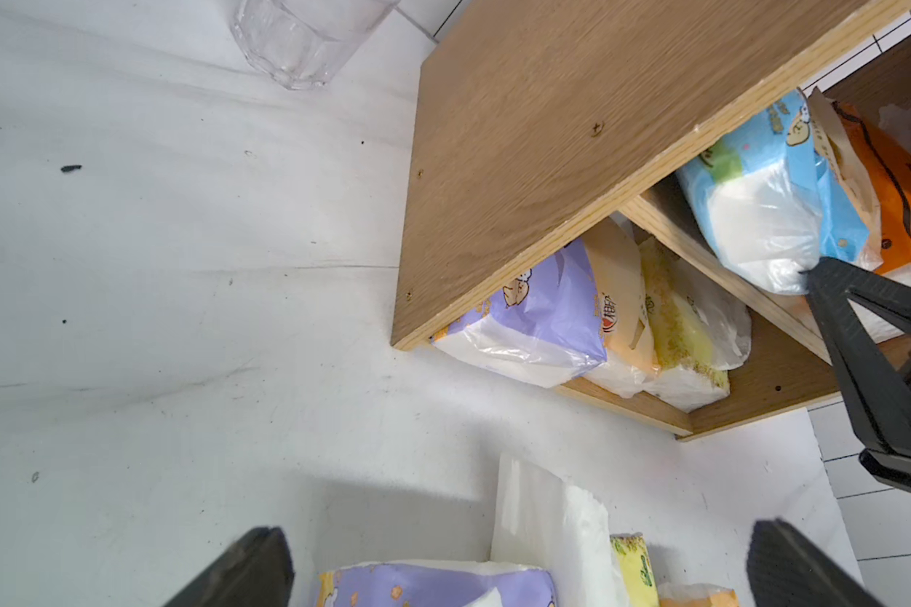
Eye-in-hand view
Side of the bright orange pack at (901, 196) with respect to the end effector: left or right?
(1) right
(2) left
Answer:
1
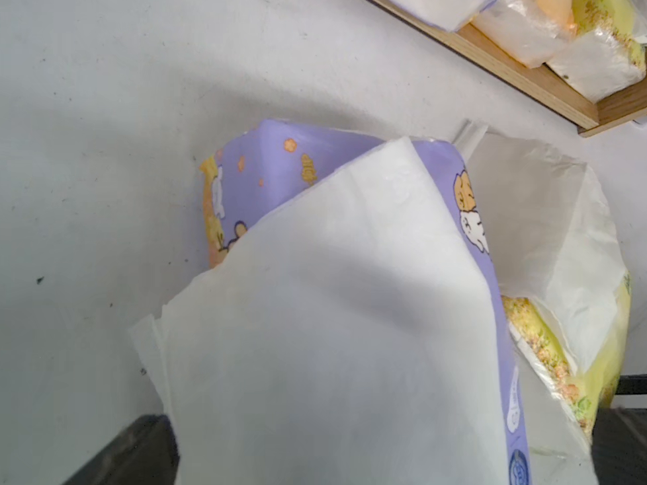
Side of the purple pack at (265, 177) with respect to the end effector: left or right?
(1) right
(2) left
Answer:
2
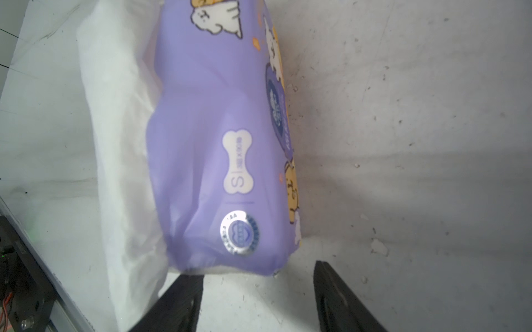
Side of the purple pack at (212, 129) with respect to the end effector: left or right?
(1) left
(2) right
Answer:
1
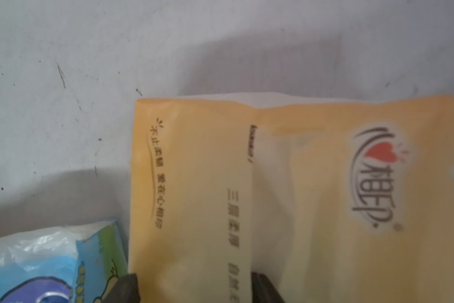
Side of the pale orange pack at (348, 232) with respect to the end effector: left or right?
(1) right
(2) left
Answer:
1
